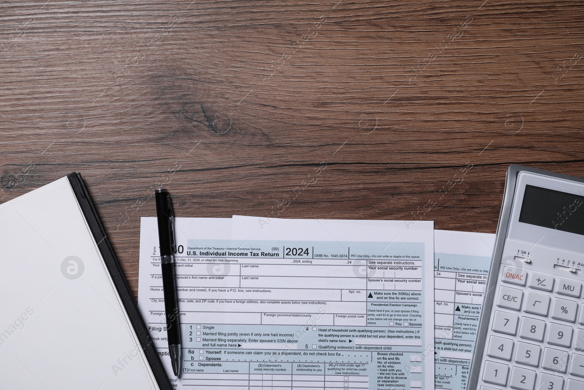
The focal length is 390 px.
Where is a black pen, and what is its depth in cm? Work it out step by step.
Location: (169, 275)
Endpoints: (162, 189), (176, 375)
Size in pixels = √((176 - 162)² + (375 - 189)²) = 187 px
Real size ≈ 13.7 cm
Depth = focal length · real size / size in pixels = 390 · 13.7 / 187 = 28.6 cm
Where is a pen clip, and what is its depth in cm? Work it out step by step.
Location: (171, 225)
Endpoints: (169, 196), (173, 252)
Size in pixels = √((173 - 169)² + (252 - 196)²) = 56 px
Real size ≈ 4.2 cm
Depth = focal length · real size / size in pixels = 390 · 4.2 / 56 = 29.2 cm
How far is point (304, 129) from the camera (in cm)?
29.6
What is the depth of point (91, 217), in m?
0.288
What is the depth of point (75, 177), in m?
0.290
